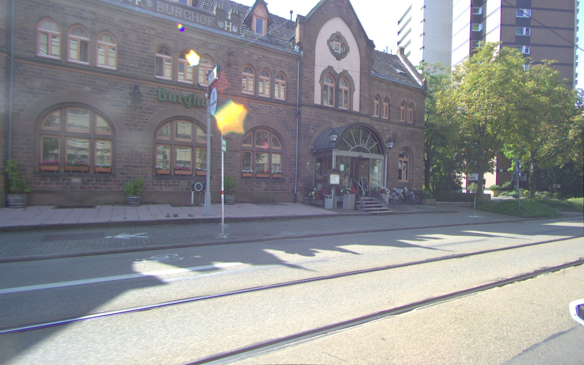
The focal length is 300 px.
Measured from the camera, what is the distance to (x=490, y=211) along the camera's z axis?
18.1 metres

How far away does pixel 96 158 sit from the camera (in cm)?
1230

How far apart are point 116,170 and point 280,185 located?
25.3 ft

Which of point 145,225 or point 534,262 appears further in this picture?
point 145,225

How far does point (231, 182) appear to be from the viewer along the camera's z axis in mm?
14085

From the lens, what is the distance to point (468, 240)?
8402 millimetres

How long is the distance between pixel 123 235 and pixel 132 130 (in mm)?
6322

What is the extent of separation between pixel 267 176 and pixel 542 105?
52.2ft

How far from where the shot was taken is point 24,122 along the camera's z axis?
35.9 feet

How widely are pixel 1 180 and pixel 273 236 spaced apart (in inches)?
389

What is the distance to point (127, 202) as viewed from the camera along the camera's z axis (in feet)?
39.8

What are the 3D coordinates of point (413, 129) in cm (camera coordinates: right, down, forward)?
(868, -385, 2173)

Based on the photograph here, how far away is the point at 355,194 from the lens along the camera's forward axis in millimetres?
15151

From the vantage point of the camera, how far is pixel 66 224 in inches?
327

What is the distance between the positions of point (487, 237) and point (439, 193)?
19271mm

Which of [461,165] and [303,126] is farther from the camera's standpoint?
[461,165]

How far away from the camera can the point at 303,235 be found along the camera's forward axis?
364 inches

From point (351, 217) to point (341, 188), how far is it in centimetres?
248

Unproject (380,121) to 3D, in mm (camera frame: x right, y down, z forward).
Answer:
(5750, -4037, 20015)

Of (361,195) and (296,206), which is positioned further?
(361,195)

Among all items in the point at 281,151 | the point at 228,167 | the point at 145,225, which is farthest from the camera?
the point at 281,151

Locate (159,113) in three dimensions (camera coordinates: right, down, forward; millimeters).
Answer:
(-5949, -3007, 13221)

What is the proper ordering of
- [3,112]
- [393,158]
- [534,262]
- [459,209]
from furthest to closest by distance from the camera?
[393,158], [459,209], [3,112], [534,262]
